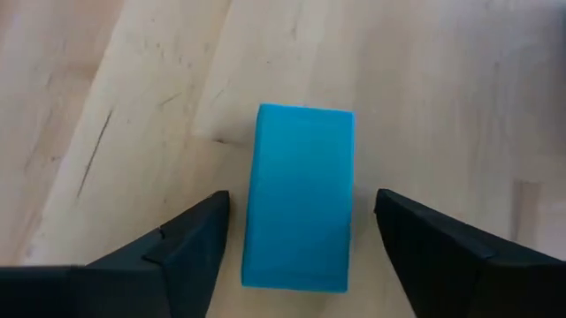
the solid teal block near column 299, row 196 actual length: 2.3in
